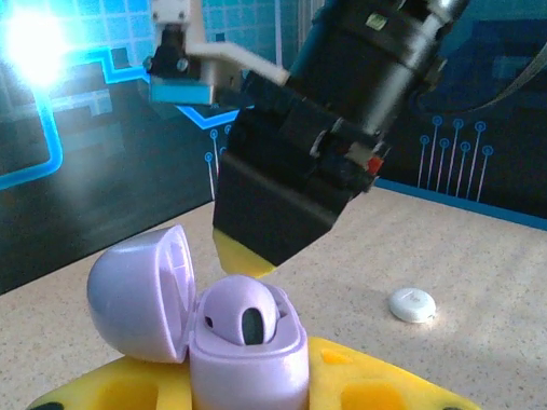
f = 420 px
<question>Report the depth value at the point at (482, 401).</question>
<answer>About 38.7 cm.</answer>
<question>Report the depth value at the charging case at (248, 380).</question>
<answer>About 6.6 cm.</answer>
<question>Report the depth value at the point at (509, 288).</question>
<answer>About 53.6 cm.</answer>
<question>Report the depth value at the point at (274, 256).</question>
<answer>About 19.6 cm.</answer>
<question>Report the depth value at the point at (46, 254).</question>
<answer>About 58.4 cm.</answer>
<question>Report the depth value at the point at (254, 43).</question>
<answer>About 78.5 cm.</answer>
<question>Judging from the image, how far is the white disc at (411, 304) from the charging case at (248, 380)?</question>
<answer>About 45.4 cm.</answer>
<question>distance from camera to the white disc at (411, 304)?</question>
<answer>About 48.3 cm.</answer>
